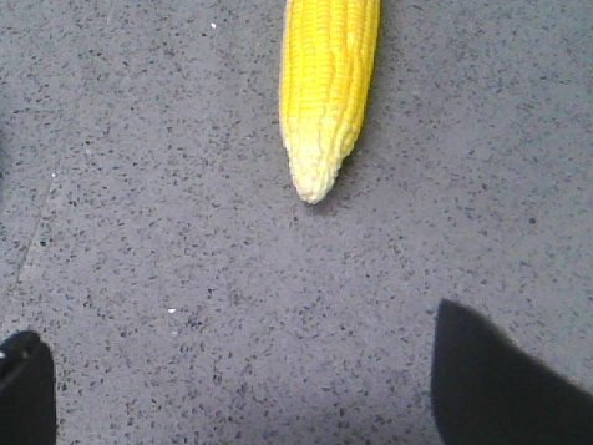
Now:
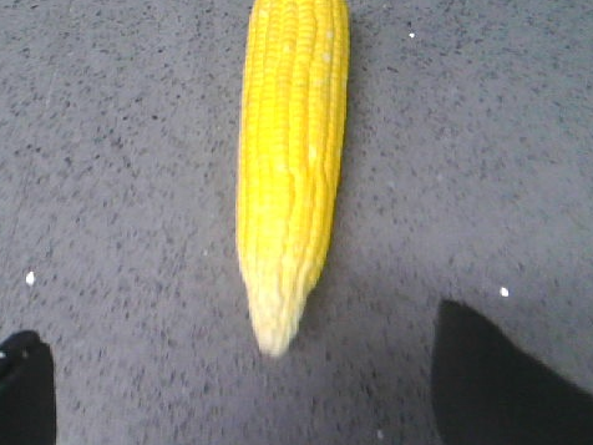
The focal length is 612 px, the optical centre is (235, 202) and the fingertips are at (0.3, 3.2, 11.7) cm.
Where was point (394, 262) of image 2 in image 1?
[419, 152]
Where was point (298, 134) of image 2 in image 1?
[338, 22]
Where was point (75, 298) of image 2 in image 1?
[128, 167]
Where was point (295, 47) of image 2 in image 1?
out of view
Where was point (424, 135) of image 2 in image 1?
[446, 57]
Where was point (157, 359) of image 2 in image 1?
[202, 217]
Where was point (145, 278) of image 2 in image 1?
[192, 155]
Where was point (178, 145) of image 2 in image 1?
[225, 56]
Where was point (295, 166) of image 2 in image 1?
[336, 46]
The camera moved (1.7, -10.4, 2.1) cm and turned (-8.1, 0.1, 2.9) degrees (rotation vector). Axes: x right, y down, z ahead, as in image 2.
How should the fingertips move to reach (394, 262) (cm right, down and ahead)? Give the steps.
Same point in image 1: (419, 152)
Lens distortion: small
Corrected for the turn = (419, 152) rotated by (8.1, -0.1, -2.9) degrees = (417, 54)
Shift in y = 54 - 262 = -208 px
Pixels from centre = 54 - 202 = -148 px
Depth = (focal length · move down - pixels from centre · move ahead) / shift = (612 · (-10.4) - (-148) · 2.1) / (-208) = (-6364.8 - (-310.8)) / (-208) = -6054 / (-208) = 29.1 cm
Right of the camera = (x - centre x) · depth / focal length = (394 - 235) · 29.1 / 612 = 7.6 cm
Down from the camera = (y - centre y) · depth / focal length = (262 - 202) · 29.1 / 612 = 2.9 cm
From the fingertips = (right, down, depth) - fingertips = (7.6, 2.9, 29.1) - (0.3, 3.2, 11.7) = (7.3, -0.3, 17.4) cm
Between the fingers? no
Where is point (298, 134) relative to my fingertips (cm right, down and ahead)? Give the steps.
Same point in image 1: (338, 22)
Lens distortion: small
Corrected for the turn = (338, 22) rotated by (8.1, -0.1, -2.9) degrees = (331, -82)
Shift in y = -82 - 134 = -216 px
Pixels from centre = -82 - 202 = -284 px
Depth = (focal length · move down - pixels from centre · move ahead) / shift = (612 · (-10.4) - (-284) · 2.1) / (-216) = (-6364.8 - (-596.4)) / (-216) = -5768.4 / (-216) = 26.7 cm
Right of the camera = (x - centre x) · depth / focal length = (298 - 235) · 26.7 / 612 = 2.7 cm
Down from the camera = (y - centre y) · depth / focal length = (134 - 202) · 26.7 / 612 = -3.0 cm
From the fingertips = (right, down, depth) - fingertips = (2.7, -3.0, 26.7) - (0.3, 3.2, 11.7) = (2.4, -6.2, 15.0) cm
Between the fingers? no
